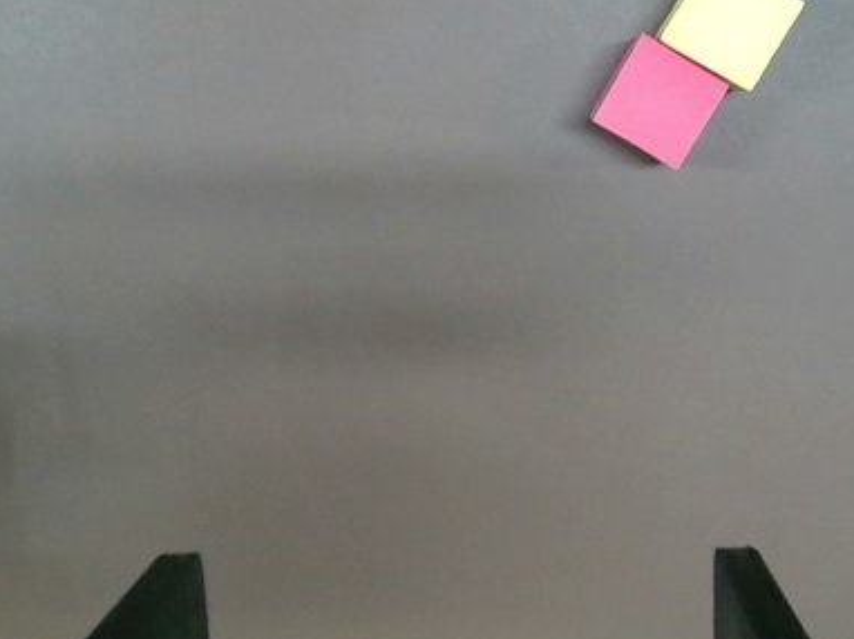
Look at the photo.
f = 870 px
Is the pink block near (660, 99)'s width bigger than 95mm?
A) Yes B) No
B)
